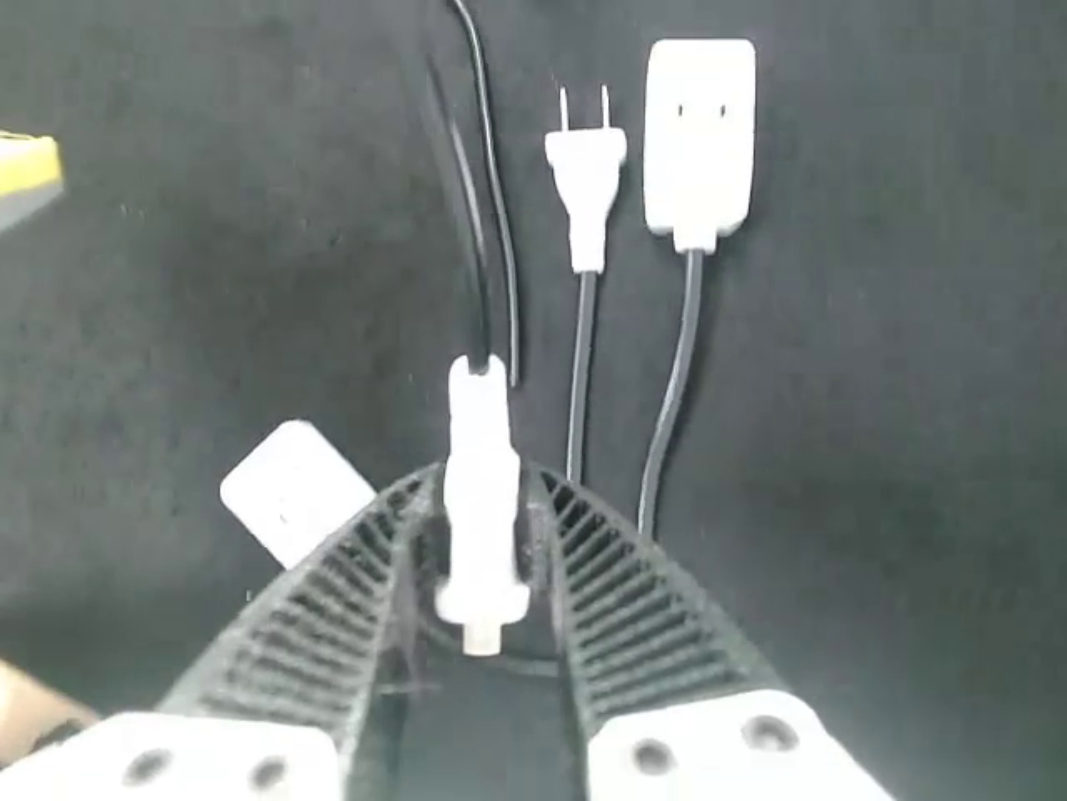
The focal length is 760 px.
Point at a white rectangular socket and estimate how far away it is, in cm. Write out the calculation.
Pixel: (702, 79)
Edge pixels: (699, 40), (699, 247)
Apparent size = 247 - 40 = 207 px
Actual size ≈ 5.9 cm
Depth = focal length · actual size / apparent size = 760 · 5.9 / 207 = 21.7 cm
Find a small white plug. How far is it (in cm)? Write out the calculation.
Pixel: (484, 596)
Edge pixels: (482, 376), (482, 654)
Apparent size = 654 - 376 = 278 px
Actual size ≈ 4.8 cm
Depth = focal length · actual size / apparent size = 760 · 4.8 / 278 = 13.1 cm
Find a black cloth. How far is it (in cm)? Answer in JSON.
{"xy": [239, 271], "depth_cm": 24.0}
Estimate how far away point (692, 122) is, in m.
0.216
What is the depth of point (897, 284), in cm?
22.6
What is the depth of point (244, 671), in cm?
8.6
